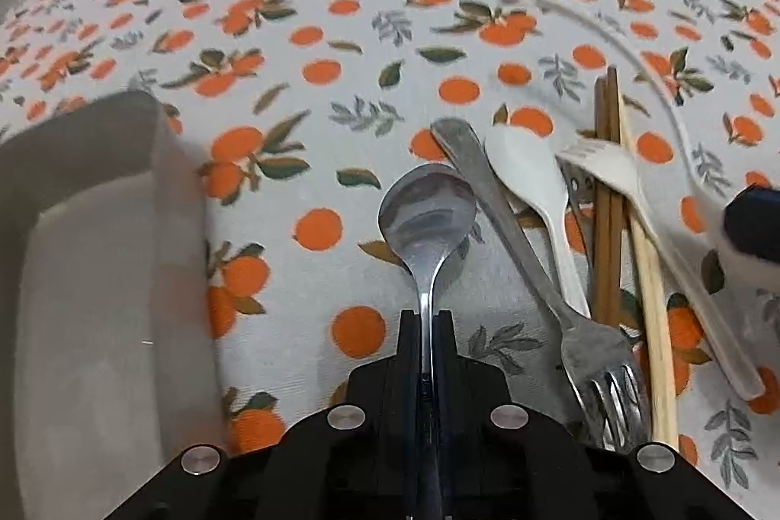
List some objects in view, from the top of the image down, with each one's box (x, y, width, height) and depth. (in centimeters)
1. wooden chopstick: [600, 66, 25, 260]; 23.2 cm
2. wooden chopstick: [591, 79, 32, 246]; 18.6 cm
3. wooden chopstick: [616, 93, 63, 356]; 15.7 cm
4. metal fork: [432, 118, 218, 336]; 14.3 cm
5. white plastic spoon: [485, 124, 105, 194]; 20.0 cm
6. white plastic fork: [557, 137, 208, 264]; 19.2 cm
7. metal fork: [559, 161, 36, 126]; 20.9 cm

